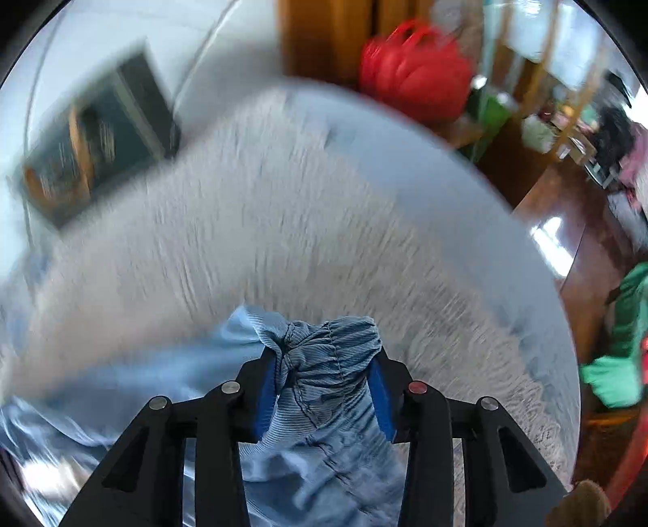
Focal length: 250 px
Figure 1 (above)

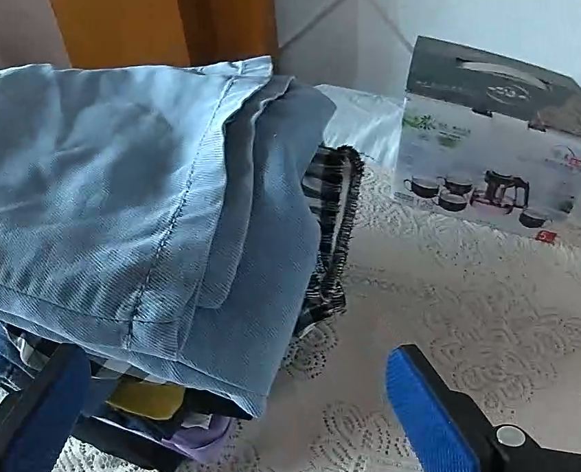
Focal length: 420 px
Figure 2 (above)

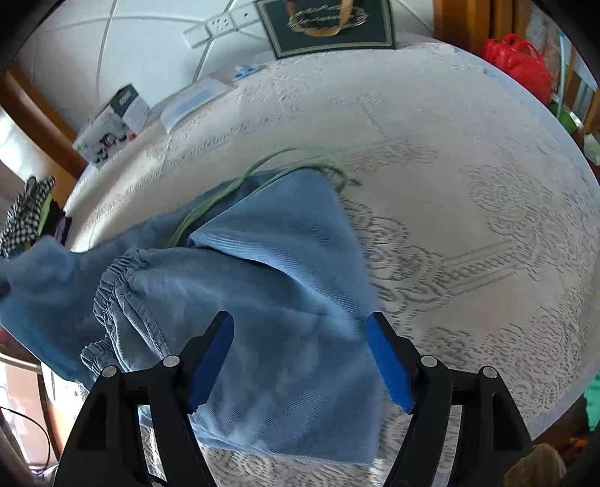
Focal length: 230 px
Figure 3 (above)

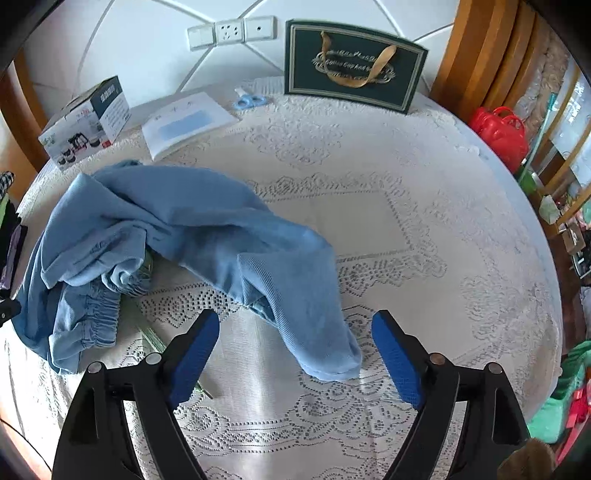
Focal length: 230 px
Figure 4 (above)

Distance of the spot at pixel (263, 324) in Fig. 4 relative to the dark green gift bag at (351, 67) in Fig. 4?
Roughly 454 millimeters.
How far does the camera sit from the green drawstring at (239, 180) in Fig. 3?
Roughly 234 millimeters.
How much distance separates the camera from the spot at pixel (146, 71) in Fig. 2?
Roughly 231 millimeters.
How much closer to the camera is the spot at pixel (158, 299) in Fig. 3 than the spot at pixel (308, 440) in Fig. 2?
129 millimeters.
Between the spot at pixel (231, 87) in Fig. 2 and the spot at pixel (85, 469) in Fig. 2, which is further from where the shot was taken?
The spot at pixel (85, 469) in Fig. 2.
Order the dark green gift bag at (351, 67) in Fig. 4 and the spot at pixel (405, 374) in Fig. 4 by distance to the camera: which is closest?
The spot at pixel (405, 374) in Fig. 4.
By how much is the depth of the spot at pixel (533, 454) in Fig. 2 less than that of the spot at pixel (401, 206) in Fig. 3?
123 millimeters.
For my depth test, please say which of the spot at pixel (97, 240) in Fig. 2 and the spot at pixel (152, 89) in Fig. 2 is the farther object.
The spot at pixel (152, 89) in Fig. 2.
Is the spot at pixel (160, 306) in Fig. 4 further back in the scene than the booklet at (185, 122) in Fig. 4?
No.
